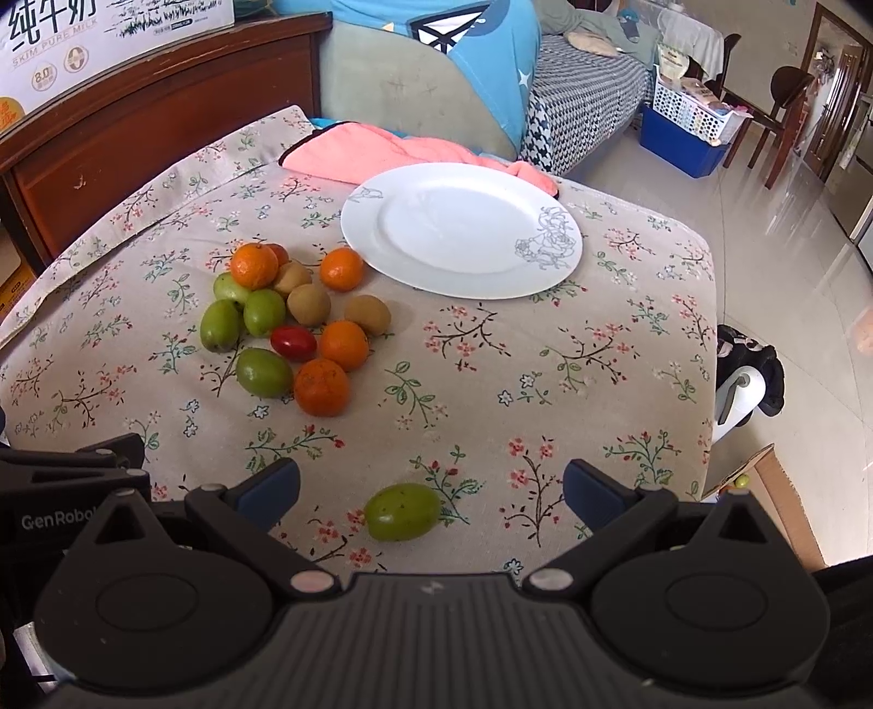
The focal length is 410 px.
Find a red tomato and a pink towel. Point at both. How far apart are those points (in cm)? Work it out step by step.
Red tomato: at (295, 343), depth ≈ 23.6 cm
Pink towel: at (353, 154), depth ≈ 38.2 cm
Gap across the image ≈ 21.1 cm
Depth gap = 38.2 − 23.6 = 14.6 cm
Total distance = √(gap across the image² + depth gap²) = √(21.1² + 14.6²) = 25.7 cm
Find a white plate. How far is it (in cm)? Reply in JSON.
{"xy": [456, 230], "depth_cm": 33.1}
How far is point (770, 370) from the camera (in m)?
0.607
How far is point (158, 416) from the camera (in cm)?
21.4
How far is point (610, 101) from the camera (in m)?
0.867
